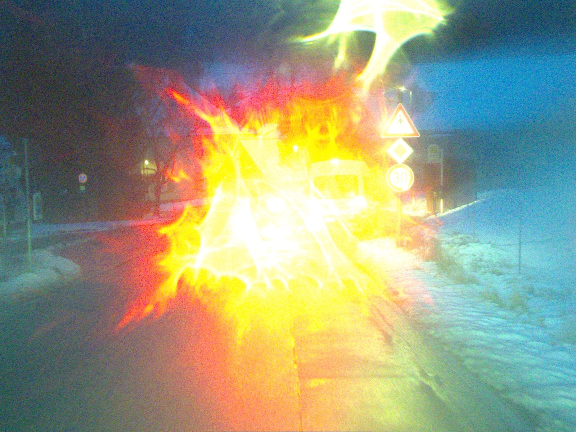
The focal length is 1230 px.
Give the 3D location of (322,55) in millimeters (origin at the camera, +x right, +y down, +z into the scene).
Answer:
(745, -3451, 26735)

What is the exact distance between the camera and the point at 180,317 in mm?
15085

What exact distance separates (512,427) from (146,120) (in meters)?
67.4

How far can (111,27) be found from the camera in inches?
2419

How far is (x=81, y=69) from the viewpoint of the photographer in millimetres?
31071

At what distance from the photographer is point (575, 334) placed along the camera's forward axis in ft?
42.1

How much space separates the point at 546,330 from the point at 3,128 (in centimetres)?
1862

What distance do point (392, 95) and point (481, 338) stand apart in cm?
1475

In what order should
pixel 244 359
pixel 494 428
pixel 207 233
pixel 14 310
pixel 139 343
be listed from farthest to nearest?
pixel 207 233
pixel 14 310
pixel 139 343
pixel 244 359
pixel 494 428

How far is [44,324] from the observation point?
1567 centimetres

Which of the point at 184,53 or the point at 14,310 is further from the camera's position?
the point at 184,53

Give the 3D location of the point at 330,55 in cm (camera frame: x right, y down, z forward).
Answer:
(92, -345, 2675)

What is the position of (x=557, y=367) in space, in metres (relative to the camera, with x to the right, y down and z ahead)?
(2.38, 1.33, 10.89)

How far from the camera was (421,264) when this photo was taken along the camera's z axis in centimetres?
2325

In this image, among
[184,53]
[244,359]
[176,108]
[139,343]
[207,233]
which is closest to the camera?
[244,359]

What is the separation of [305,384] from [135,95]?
5392 centimetres

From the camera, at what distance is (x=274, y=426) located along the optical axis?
26.6 ft

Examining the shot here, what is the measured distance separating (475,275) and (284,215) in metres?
4.02

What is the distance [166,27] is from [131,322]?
44.2 meters

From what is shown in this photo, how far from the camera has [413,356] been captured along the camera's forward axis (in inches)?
1061

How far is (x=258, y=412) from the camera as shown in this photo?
8555mm

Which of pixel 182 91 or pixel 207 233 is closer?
pixel 207 233

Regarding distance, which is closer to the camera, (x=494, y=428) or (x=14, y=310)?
(x=494, y=428)
